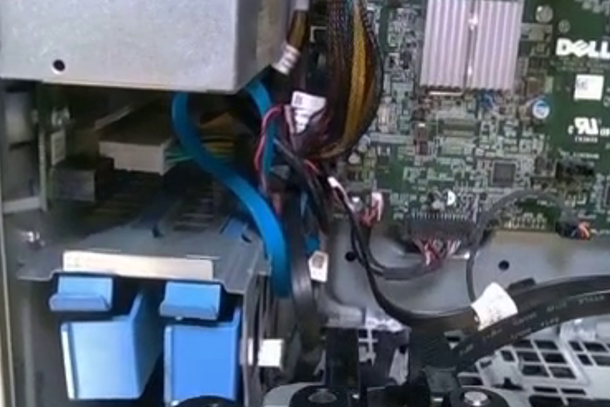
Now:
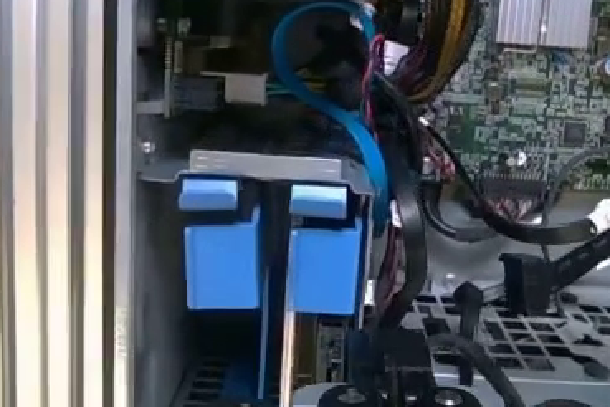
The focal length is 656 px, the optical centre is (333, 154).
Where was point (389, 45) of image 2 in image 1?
[303, 99]
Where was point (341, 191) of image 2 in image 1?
[215, 288]
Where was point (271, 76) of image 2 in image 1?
[172, 143]
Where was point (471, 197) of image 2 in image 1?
[403, 236]
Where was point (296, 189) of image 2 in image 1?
[171, 287]
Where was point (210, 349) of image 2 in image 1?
hidden
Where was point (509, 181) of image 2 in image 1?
[438, 221]
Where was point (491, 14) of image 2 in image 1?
[418, 55]
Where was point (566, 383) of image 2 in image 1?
out of view
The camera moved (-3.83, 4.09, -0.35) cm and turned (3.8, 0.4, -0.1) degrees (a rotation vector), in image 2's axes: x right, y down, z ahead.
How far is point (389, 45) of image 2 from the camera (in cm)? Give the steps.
Match in image 1: (303, 99)
Lens distortion: small
Corrected for the turn = (303, 99) rotated by (-3.8, -0.4, 0.1) degrees = (299, 143)
Shift in y = 143 - 45 = 98 px
Pixels from centre = 143 - 154 = -11 px
Depth = (focal length * move down - pixels from centre * move ahead) / shift = (656 * 4.09 - (-11) * (-0.35)) / 98 = (2683.04 - 3.85) / 98 = 2679.19 / 98 = 27.3 cm
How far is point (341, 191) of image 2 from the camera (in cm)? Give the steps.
Match in image 1: (215, 288)
Lens distortion: small
Corrected for the turn = (215, 288) rotated by (-3.8, -0.4, 0.1) degrees = (208, 334)
Shift in y = 334 - 191 = 143 px
Pixels from centre = 334 - 154 = 180 px
Depth = (focal length * move down - pixels from centre * move ahead) / shift = (656 * 4.09 - 180 * (-0.35)) / 143 = (2683.04 - (-63)) / 143 = 2746.04 / 143 = 19.2 cm
